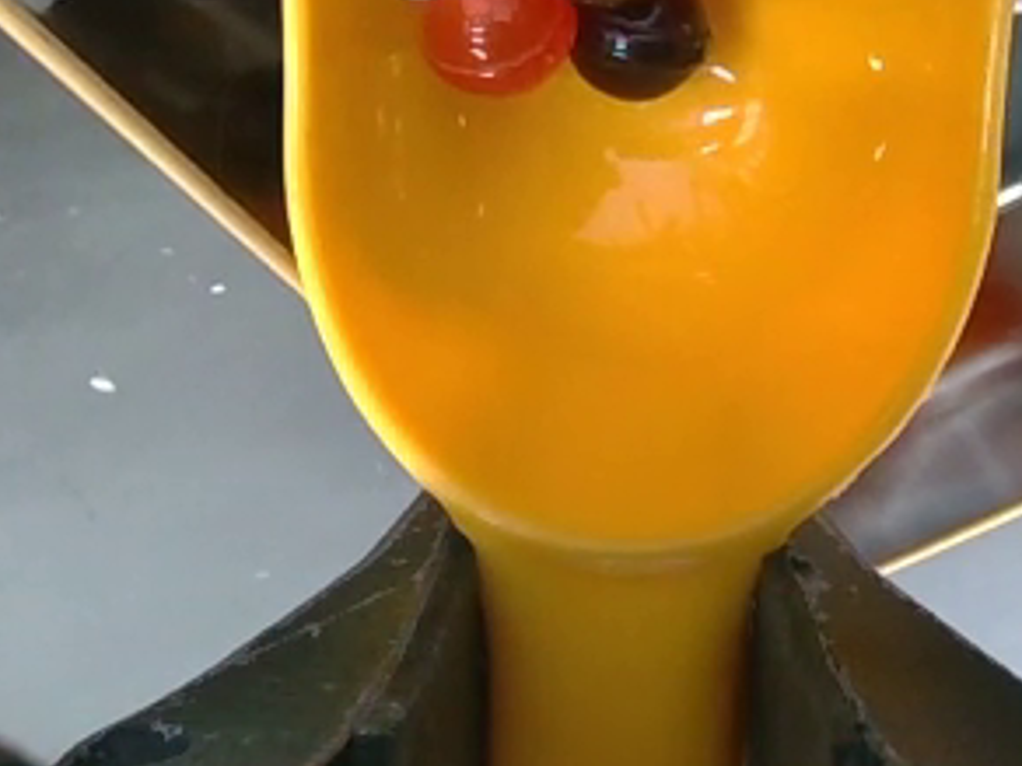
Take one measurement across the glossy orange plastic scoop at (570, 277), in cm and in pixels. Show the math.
Physical span ~ 5.8 cm
Opposite edges: (301, 268), (972, 292)
Apparent span = sqrt((972 - 301)**2 + (292 - 268)**2) = 671 px
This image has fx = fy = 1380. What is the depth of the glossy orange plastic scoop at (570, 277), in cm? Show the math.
Distance = focal length * physical span / apparent span = 1380 * 5.8 / 671 = 11.9 cm
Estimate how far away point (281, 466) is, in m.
0.21
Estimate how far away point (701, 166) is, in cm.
13.4
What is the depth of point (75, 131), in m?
0.16
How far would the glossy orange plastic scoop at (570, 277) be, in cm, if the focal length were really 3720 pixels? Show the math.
Distance = focal length * physical span / apparent span = 3720 * 5.8 / 671 = 32.2 cm
